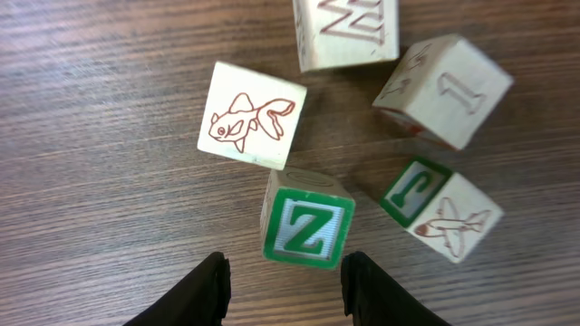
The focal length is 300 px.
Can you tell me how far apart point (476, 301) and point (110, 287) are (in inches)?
7.78

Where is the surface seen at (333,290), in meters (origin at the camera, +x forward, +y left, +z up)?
(0.156, -0.022, -0.067)

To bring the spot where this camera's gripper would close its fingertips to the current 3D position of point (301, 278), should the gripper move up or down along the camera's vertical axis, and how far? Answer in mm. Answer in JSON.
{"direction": "down", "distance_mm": 26}

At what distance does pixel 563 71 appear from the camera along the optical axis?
138 millimetres

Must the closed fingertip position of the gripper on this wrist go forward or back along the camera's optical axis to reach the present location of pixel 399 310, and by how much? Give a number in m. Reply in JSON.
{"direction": "back", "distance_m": 0.036}

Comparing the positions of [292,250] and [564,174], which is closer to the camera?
[292,250]

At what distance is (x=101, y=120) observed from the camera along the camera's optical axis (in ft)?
0.394

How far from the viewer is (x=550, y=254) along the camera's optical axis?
16.6cm

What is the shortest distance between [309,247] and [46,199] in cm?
11.5

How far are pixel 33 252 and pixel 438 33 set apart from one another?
0.671 ft

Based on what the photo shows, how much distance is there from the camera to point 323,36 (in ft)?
0.305

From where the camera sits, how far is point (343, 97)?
129mm

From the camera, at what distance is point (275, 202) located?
10.8 centimetres

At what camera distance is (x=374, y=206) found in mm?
145

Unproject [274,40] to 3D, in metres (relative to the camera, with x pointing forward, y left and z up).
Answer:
(0.120, 0.007, 0.050)

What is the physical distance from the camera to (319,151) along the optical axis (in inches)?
5.30

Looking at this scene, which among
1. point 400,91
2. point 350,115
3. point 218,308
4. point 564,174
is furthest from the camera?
point 564,174

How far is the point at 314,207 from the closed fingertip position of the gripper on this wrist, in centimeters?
2.5

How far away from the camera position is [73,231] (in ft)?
0.430

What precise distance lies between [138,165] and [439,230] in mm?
129

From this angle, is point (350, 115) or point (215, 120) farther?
point (350, 115)

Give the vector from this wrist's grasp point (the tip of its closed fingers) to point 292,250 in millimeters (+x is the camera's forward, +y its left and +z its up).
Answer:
(18, -1, 0)

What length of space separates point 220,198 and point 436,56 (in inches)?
4.10

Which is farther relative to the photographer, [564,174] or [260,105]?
[564,174]

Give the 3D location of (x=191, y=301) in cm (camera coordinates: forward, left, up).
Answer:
(6.4, 2.2, -3.0)

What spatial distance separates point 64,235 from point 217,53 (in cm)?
10.6

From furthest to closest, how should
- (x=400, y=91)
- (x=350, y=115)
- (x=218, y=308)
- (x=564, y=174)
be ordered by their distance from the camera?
1. (x=564, y=174)
2. (x=350, y=115)
3. (x=400, y=91)
4. (x=218, y=308)
